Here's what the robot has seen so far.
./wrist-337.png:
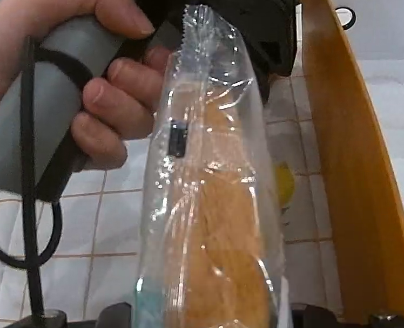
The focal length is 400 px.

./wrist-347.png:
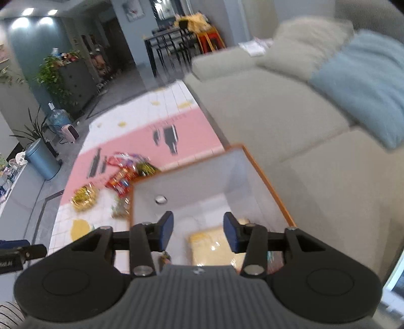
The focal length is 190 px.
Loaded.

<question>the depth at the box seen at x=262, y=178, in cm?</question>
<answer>25.3 centimetres</answer>
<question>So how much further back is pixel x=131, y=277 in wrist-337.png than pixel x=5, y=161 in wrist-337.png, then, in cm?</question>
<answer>9.8 centimetres</answer>
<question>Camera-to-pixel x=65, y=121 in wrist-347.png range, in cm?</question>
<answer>209.2 centimetres</answer>
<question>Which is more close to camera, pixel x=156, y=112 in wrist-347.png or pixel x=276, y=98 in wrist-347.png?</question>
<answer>pixel x=276, y=98 in wrist-347.png</answer>
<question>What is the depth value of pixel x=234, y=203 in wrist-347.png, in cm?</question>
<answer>35.8 centimetres</answer>
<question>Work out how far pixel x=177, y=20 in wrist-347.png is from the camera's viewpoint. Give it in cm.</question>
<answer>233.6 centimetres</answer>
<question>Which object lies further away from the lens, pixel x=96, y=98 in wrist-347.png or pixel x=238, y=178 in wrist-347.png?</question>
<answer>pixel x=96, y=98 in wrist-347.png</answer>
